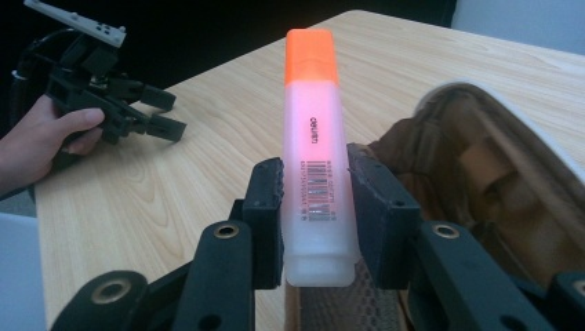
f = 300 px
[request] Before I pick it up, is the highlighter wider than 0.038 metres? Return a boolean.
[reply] False
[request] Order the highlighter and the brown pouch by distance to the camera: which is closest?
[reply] The highlighter
